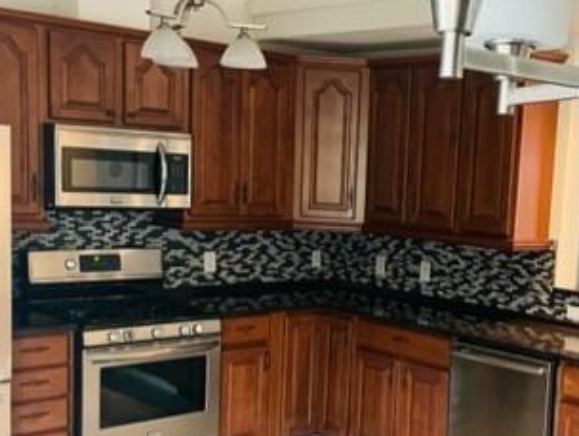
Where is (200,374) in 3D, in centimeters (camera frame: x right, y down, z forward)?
(-46, 82, 473)

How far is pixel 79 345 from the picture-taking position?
433 centimetres

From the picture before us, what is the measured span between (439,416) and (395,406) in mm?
335

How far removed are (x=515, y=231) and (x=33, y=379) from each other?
243cm

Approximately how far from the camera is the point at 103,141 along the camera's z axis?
453 centimetres

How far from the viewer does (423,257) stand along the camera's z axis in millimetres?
5439

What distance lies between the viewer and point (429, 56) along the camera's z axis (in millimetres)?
5025

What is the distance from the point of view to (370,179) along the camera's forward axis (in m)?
5.37

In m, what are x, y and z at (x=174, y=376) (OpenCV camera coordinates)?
(-0.59, 0.81, 4.64)

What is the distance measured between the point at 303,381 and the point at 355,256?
1046 mm

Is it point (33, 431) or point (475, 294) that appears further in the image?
point (475, 294)

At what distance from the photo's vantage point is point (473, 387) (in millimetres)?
4320

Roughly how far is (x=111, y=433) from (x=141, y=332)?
0.52m

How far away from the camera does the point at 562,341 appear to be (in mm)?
4198

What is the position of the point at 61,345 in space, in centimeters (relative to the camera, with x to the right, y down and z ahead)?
(-105, 60, 430)

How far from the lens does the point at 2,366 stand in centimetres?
389

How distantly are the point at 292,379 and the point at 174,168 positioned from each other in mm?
1394

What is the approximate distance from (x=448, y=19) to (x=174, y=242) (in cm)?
426

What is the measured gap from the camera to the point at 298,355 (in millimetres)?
5191
